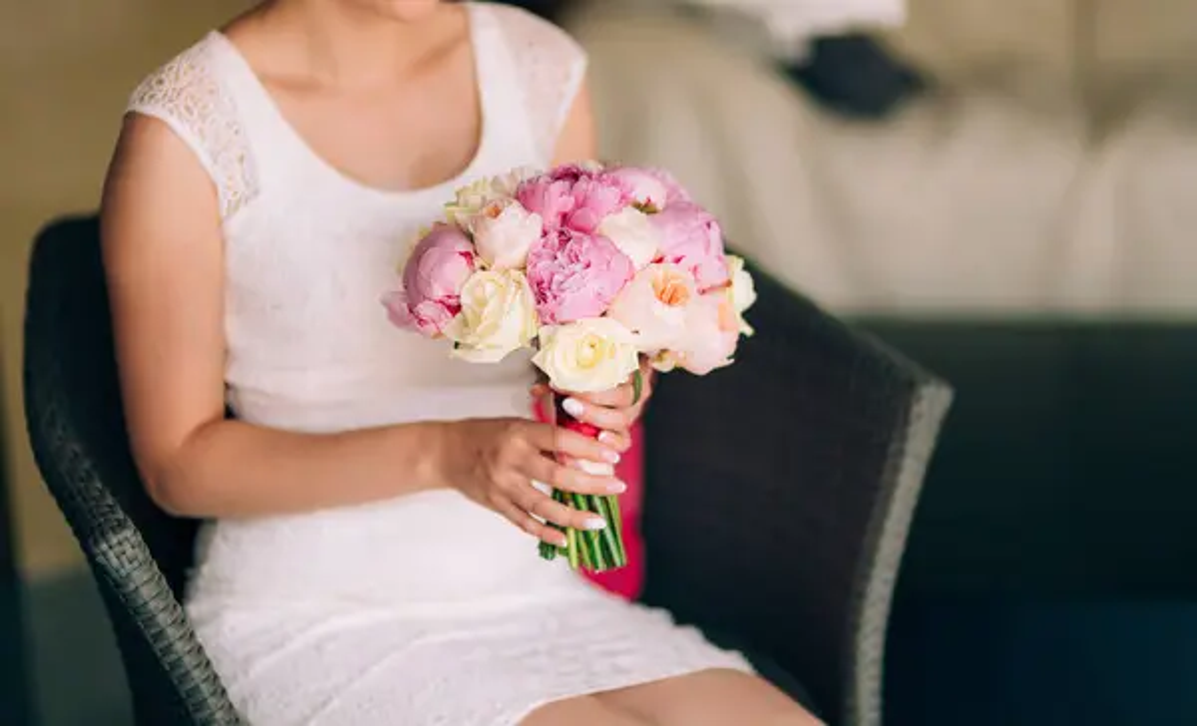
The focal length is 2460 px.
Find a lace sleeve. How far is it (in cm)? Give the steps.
Location: (202, 122)
Endpoints: (166, 64), (248, 200)
Size in the image = sqrt((248 - 166)^2 + (200 - 64)^2) = 159 px
True size: about 13.7 cm
Depth = focal length * true size / size in the image = 2460 * 13.7 / 159 = 212.0 cm
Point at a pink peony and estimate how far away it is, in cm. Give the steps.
Location: (433, 282)
Endpoints: (409, 328), (457, 228)
Size in the image = sqrt((457 - 409)^2 + (328 - 228)^2) = 111 px
True size: about 8.8 cm
Depth = focal length * true size / size in the image = 2460 * 8.8 / 111 = 195.0 cm
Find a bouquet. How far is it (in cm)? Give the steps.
Location: (579, 292)
Endpoints: (435, 224), (727, 363)
Size in the image = sqrt((727 - 435)^2 + (363 - 224)^2) = 323 px
True size: about 25.7 cm
Depth = focal length * true size / size in the image = 2460 * 25.7 / 323 = 195.7 cm
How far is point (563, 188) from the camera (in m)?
1.964
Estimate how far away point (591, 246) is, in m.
1.921
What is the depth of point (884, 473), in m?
2.243
